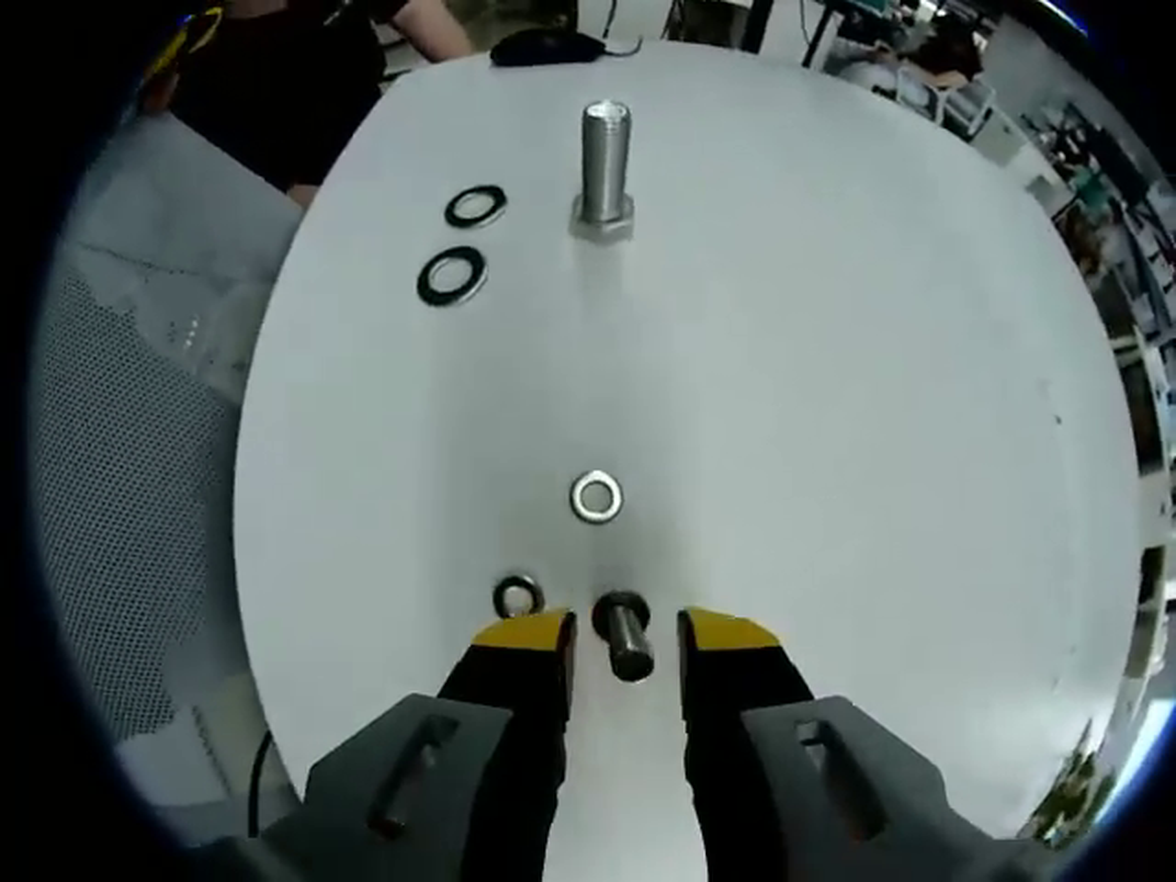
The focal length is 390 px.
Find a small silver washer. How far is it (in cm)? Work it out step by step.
Location: (594, 478)
Edges: (570, 497), (621, 497)
Span in pixels = 621 − 570 = 51 px
Real span ≈ 1.9 cm
Distance = focal length × real span / span in pixels = 390 × 1.9 / 51 = 14.5 cm
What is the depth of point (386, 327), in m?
0.157
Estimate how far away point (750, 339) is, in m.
0.158
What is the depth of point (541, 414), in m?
0.148
